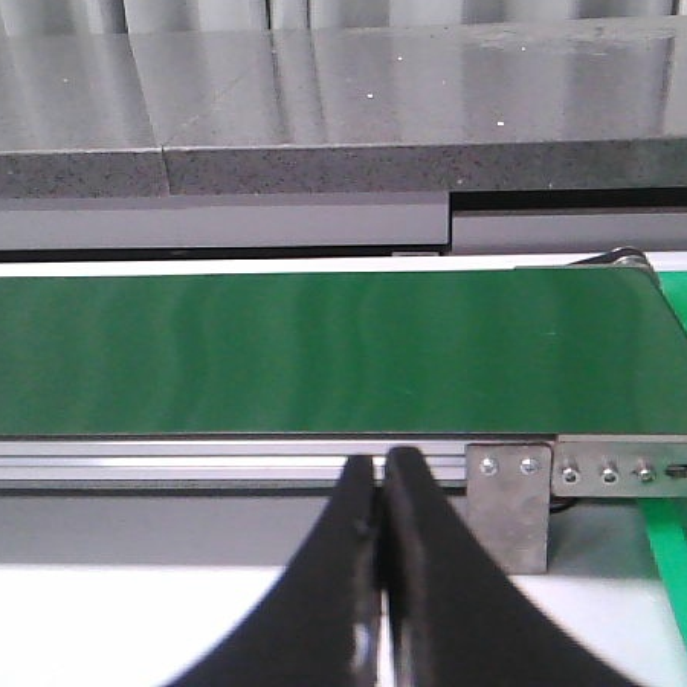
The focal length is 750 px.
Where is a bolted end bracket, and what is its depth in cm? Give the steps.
Location: (509, 474)
Edges: (467, 508), (548, 508)
Apparent span = 548 - 467 = 81 px
Actual span ≈ 3.3 cm
Distance from the camera = focal length * actual span / apparent span = 750 * 3.3 / 81 = 30.6 cm
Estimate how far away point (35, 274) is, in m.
0.614
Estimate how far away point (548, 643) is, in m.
0.066
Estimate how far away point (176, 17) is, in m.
1.185
